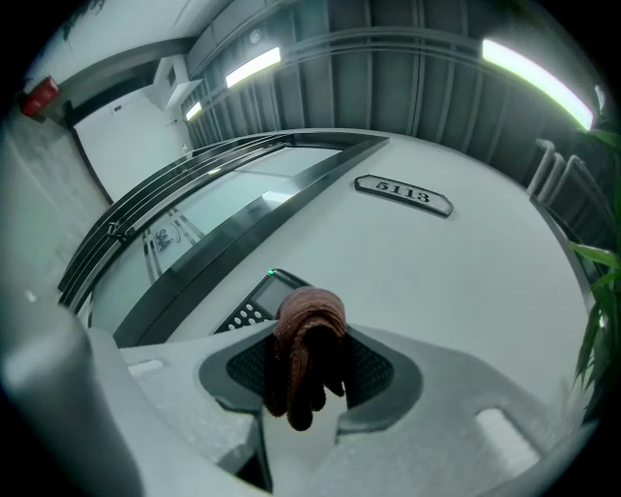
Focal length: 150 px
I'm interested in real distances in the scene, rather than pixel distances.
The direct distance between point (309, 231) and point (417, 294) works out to 20 cm.
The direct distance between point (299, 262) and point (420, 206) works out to 31 cm.
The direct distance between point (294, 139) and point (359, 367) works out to 155 cm.
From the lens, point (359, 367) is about 8 cm away.
